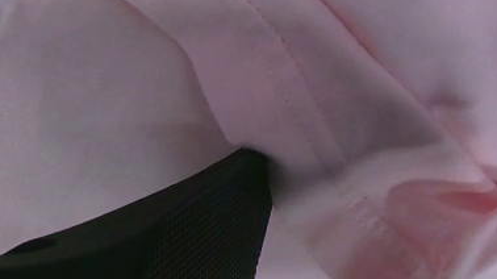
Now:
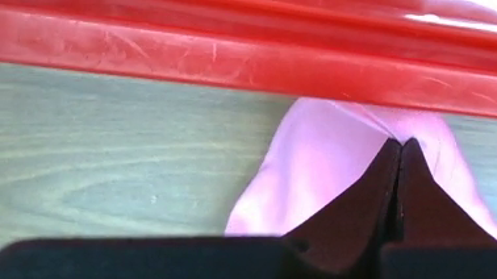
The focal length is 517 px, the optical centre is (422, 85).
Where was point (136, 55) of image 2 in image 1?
out of view
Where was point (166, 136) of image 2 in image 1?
out of view
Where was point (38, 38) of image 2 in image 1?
out of view
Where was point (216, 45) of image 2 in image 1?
out of view
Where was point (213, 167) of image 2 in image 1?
out of view
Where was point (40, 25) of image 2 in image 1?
out of view
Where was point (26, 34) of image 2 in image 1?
out of view
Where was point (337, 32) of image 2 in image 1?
out of view
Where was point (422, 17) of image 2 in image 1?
out of view
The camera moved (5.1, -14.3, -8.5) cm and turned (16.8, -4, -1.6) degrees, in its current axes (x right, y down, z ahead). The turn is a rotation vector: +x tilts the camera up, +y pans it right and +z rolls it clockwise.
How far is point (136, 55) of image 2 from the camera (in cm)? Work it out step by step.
Match in image 1: out of view, so can't triangulate
Estimated depth ≈ 12.1 cm
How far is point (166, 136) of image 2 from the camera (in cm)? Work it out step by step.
Match in image 1: out of view, so can't triangulate
Estimated depth ≈ 19.7 cm
